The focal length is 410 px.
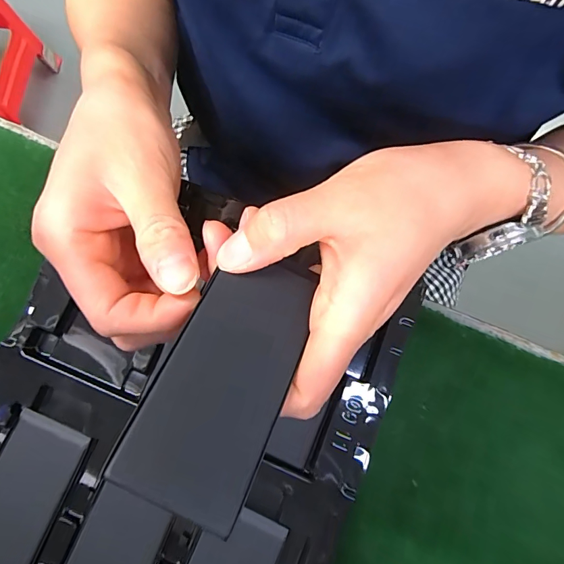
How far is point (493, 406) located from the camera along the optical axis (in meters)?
0.300

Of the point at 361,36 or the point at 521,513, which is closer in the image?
the point at 361,36

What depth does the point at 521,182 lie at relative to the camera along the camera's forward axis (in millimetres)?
199

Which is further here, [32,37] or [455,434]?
[32,37]

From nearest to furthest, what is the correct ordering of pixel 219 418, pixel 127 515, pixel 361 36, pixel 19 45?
pixel 219 418 → pixel 361 36 → pixel 127 515 → pixel 19 45

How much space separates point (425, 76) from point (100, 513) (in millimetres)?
286

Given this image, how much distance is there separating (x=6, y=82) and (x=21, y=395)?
3.687 ft

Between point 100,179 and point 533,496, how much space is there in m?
0.334

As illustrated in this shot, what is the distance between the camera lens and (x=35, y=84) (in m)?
1.172

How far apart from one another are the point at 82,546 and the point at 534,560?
287 mm

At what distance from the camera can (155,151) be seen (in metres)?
0.169

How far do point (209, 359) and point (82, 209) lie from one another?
77 mm

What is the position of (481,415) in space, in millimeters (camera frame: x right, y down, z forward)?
(138, 93, 298)

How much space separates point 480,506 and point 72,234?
1.011ft

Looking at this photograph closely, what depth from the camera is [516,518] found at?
29.1 centimetres

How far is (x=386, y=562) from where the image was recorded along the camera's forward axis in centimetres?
27.8

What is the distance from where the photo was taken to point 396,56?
200 mm

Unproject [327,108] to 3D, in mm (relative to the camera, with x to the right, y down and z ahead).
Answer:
(26, -100, 237)

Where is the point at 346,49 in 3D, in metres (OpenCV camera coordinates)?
(0.032, -0.116, 0.205)

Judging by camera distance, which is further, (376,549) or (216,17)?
(376,549)

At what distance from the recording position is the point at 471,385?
0.302 metres

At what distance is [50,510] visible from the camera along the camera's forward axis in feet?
0.731

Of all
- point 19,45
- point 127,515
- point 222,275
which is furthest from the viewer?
point 19,45
